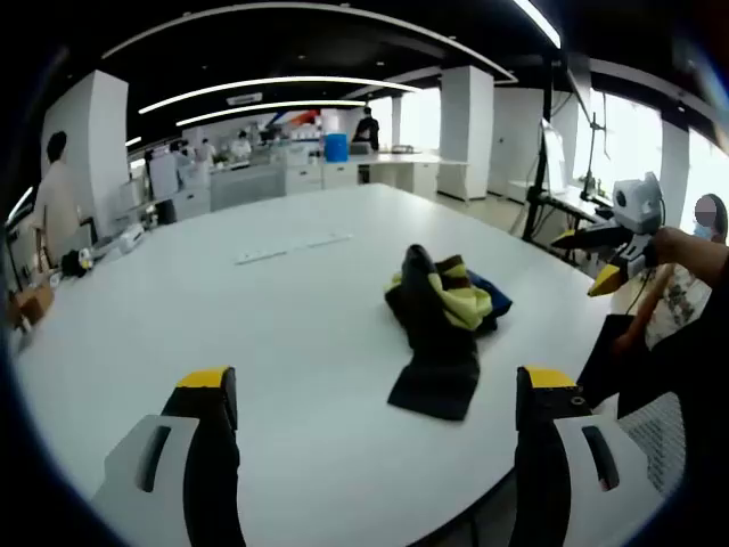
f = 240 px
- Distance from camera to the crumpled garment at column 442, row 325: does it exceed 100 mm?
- yes
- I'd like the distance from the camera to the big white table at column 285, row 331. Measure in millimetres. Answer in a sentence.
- Looking through the camera, the big white table at column 285, row 331 is about 331 mm away.
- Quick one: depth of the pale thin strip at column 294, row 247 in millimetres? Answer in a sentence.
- In camera coordinates, the pale thin strip at column 294, row 247 has a depth of 572 mm.
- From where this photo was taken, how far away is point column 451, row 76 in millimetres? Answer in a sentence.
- The z-distance from the camera to point column 451, row 76 is 3235 mm.
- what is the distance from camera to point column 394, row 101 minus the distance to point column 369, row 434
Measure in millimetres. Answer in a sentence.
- Seen from the camera, point column 394, row 101 lies further off than point column 369, row 434 by about 5141 mm.
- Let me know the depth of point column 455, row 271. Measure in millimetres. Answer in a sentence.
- Point column 455, row 271 sits 326 mm from the camera.
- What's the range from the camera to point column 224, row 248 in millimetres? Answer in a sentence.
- In camera coordinates, point column 224, row 248 has a depth of 574 mm.
